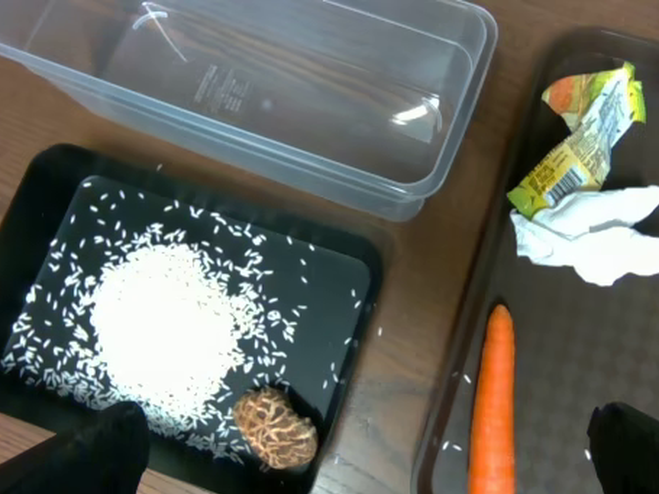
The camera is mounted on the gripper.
Q: How far forward, along the gripper's axis, is the black tray at (637, 342) from the tips of the jaws?
1: 48.4 cm
2: 31.7 cm
3: 20.7 cm
A: 3
Q: What side-to-side motion aligns the claw with the white tissue?
1: left by 14.4 cm
2: right by 14.4 cm
A: 2
Q: Tell me how far into the scene the white tissue sits, measured from the camera.
1: 19.0 cm
2: 32.6 cm
3: 55.7 cm
4: 11.1 cm
A: 2
Q: Can you tell me the distance from the gripper's fingers to the carrot?
1: 48.3 cm
2: 24.3 cm
A: 2
Q: Side offset from my fingertips to the black tray at (637, 342)?
1: right by 19.1 cm
2: left by 19.1 cm
A: 1
